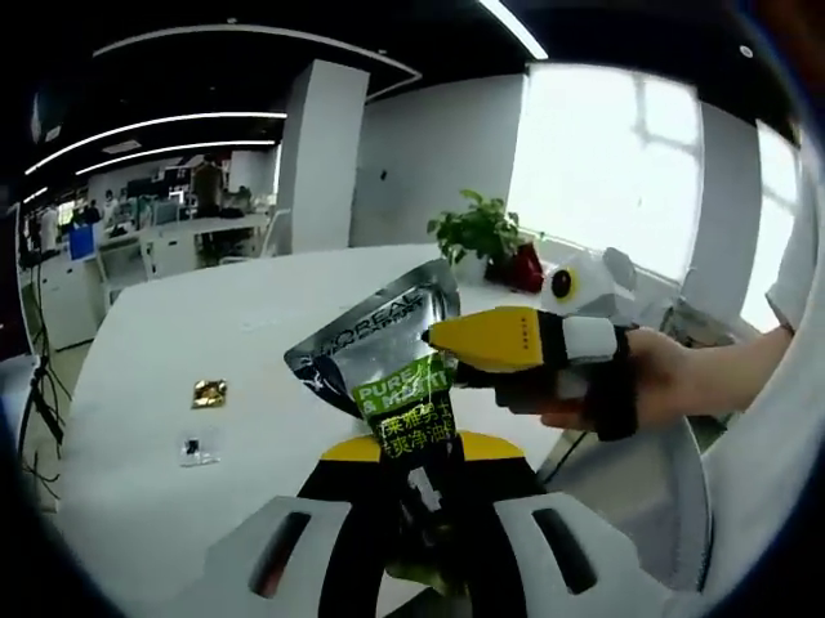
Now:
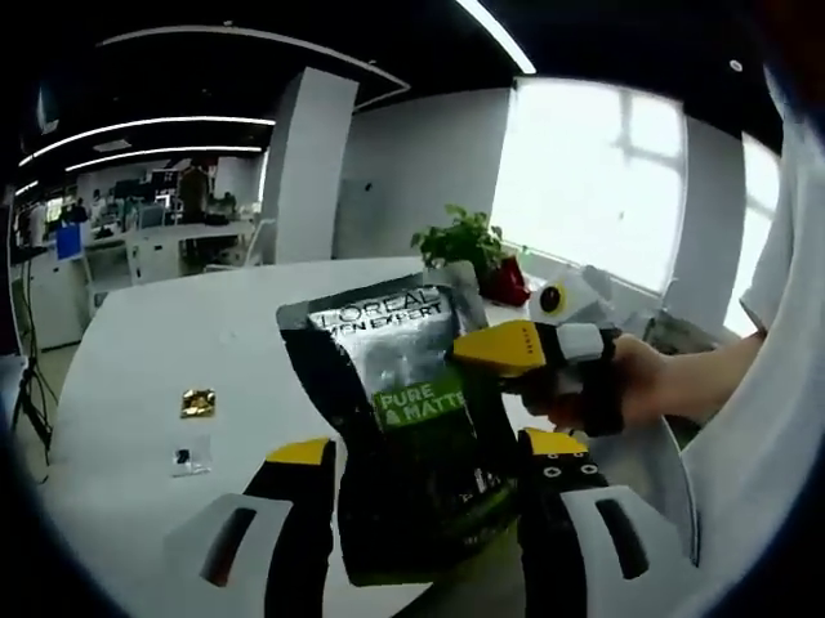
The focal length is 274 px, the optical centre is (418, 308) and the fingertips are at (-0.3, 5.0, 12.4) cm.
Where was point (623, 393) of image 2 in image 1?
[638, 392]
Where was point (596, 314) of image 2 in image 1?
[609, 307]
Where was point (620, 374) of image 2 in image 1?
[635, 371]
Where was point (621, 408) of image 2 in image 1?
[636, 409]
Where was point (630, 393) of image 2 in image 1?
[646, 392]
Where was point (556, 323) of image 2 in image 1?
[564, 314]
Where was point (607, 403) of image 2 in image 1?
[622, 403]
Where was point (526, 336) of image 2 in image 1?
[524, 327]
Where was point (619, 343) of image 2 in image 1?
[635, 338]
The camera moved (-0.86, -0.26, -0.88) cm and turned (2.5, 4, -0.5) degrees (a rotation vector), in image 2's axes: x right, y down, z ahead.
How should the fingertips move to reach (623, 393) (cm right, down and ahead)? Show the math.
In image 1: (638, 392)
Lens distortion: too large to triangulate
Depth ≈ 15.9 cm
Right of the camera ≈ 15.8 cm
Down from the camera ≈ 6.5 cm
From the fingertips = (right, down, depth) − fingertips = (15.8, 6.5, 15.9) − (-0.3, 5.0, 12.4) = (16.1, 1.5, 3.5) cm
Between the fingers? no
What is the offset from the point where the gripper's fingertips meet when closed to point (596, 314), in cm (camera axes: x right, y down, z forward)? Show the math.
In image 1: (609, 307)
Lens distortion: too large to triangulate
Depth ≈ 18.7 cm
Right of the camera ≈ 14.4 cm
Down from the camera ≈ 0.5 cm
From the fingertips = (right, down, depth) − fingertips = (14.4, 0.5, 18.7) − (-0.3, 5.0, 12.4) = (14.7, -4.5, 6.3) cm
Between the fingers? no
